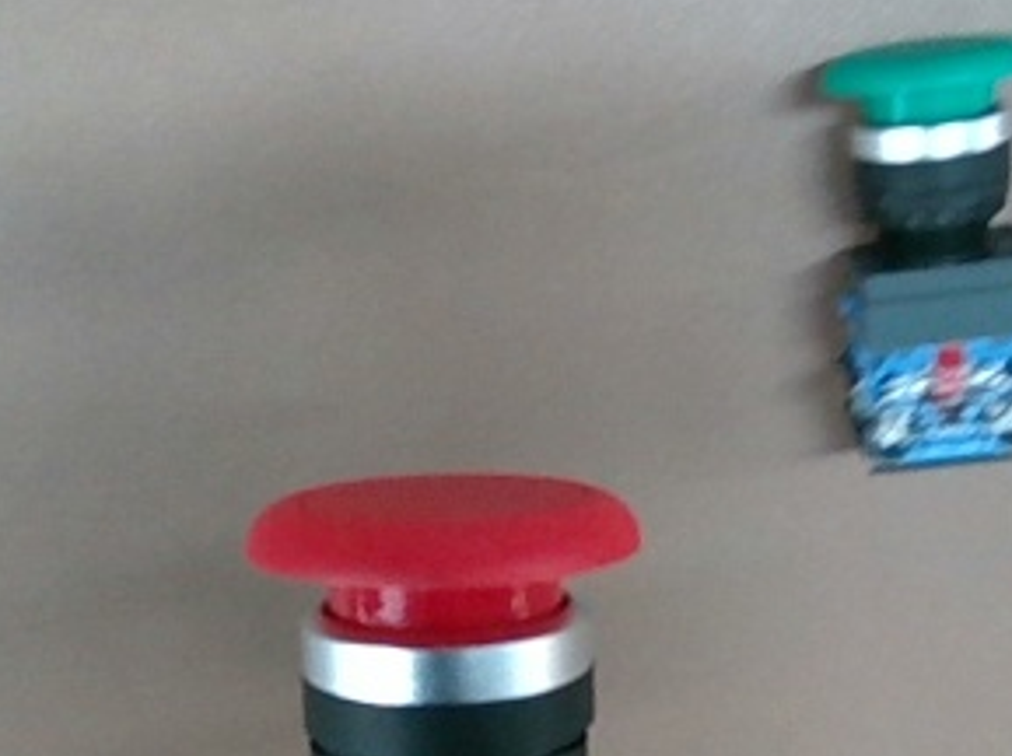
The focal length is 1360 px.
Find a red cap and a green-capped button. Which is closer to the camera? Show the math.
Red cap: pixel (425, 558), depth ~ 13.1 cm
Green-capped button: pixel (940, 78), depth ~ 24.0 cm
Comparison: 13.1 < 24.0
Answer: red cap
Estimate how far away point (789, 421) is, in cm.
29.0
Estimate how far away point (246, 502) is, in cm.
30.5
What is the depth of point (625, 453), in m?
0.29
